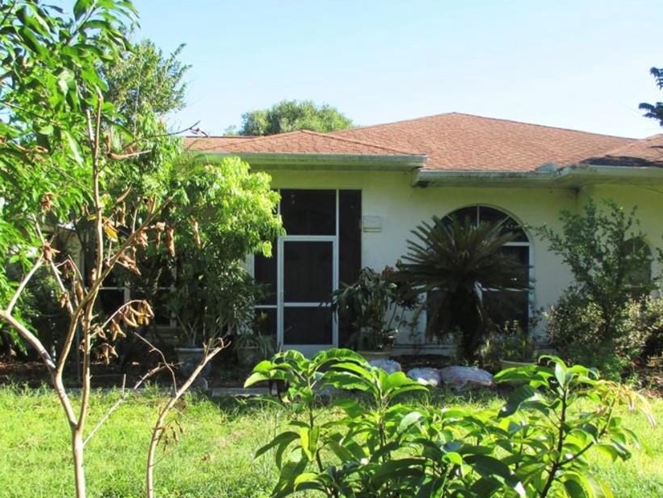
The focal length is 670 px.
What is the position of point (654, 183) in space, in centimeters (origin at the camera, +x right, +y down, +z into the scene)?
(591, -119, 1226)

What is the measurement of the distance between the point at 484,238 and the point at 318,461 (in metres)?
7.69

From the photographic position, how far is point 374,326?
36.1 ft

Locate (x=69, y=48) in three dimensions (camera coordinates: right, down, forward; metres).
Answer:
(-1.22, -0.93, 3.10)

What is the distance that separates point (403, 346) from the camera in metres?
12.0

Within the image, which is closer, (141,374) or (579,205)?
(141,374)

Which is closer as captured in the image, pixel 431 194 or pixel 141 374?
pixel 141 374

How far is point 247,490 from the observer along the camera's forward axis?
4.45 m

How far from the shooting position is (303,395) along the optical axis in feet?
9.29

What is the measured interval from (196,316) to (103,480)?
558cm

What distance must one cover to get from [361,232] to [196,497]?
27.0 feet

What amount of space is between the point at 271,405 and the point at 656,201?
8742 millimetres

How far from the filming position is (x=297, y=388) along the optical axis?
2936 mm

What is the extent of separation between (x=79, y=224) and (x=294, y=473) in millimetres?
8270

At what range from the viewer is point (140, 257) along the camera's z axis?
10.4 meters

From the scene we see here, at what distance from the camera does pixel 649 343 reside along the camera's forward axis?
11.3 m

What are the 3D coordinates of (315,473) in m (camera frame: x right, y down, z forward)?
(-0.07, 0.96, 2.85)

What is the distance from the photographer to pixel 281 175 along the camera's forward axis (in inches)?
479

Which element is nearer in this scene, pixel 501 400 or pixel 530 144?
pixel 501 400

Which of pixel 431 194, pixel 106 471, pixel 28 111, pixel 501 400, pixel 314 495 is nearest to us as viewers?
pixel 28 111

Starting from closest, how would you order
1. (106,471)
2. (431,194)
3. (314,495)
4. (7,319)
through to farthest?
(7,319) → (314,495) → (106,471) → (431,194)

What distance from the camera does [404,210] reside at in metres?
12.4

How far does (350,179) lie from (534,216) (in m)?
3.55
